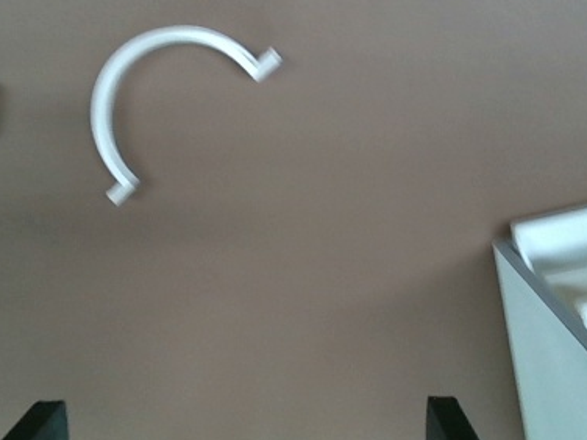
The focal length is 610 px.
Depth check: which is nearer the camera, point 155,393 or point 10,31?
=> Pretty sure it's point 10,31.
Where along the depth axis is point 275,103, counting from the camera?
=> Approximately 541 mm.
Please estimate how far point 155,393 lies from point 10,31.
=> About 383 mm.
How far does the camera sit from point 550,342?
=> I'd say 489 mm.
